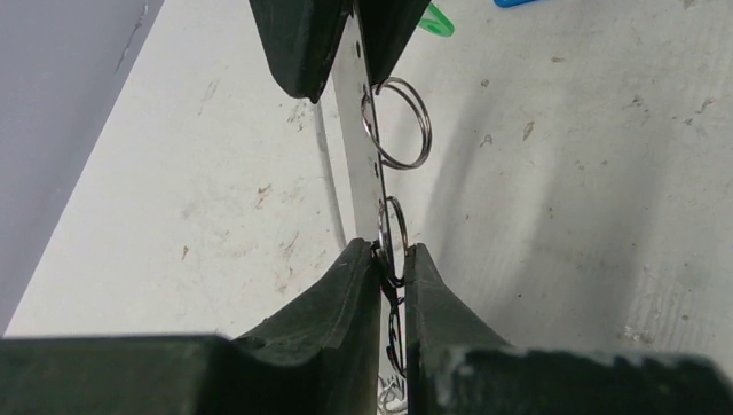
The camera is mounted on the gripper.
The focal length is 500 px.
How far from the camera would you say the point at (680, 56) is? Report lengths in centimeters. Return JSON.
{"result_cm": 21.6}

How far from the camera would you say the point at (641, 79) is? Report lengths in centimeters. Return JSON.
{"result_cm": 22.4}

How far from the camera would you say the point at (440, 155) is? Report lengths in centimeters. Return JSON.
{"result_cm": 28.7}

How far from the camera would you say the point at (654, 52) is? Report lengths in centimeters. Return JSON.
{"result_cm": 22.4}

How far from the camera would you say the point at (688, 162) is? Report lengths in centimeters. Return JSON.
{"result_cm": 20.1}

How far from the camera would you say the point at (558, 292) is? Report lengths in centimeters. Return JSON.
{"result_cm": 22.1}

